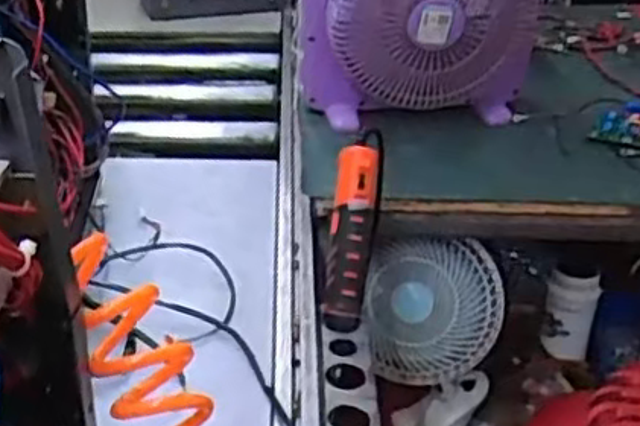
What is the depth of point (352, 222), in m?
0.963
